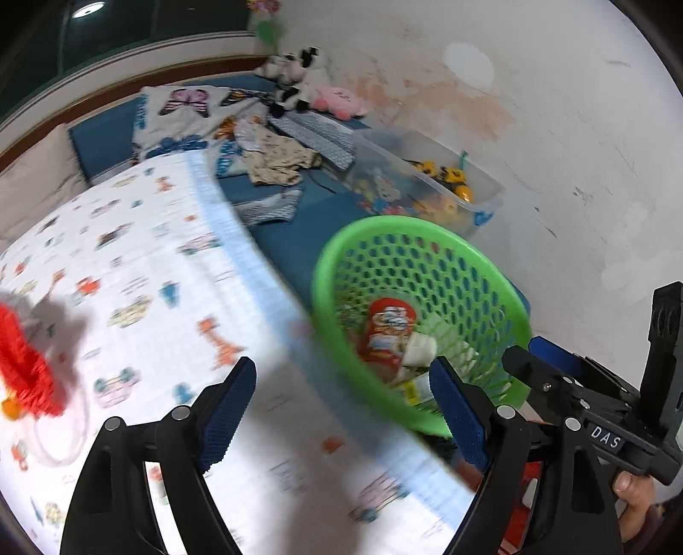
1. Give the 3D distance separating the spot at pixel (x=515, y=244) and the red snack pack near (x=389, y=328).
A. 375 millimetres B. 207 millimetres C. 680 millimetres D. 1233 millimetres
C
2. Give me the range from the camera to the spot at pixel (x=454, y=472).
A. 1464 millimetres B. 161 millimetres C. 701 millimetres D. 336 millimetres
B
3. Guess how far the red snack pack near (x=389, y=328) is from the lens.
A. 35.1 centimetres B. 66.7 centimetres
A
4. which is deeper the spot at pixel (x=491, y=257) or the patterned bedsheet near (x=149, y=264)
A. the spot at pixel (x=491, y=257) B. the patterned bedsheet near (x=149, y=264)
A
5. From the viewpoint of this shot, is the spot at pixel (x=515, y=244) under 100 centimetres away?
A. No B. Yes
B
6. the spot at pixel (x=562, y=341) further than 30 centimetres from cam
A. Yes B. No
A
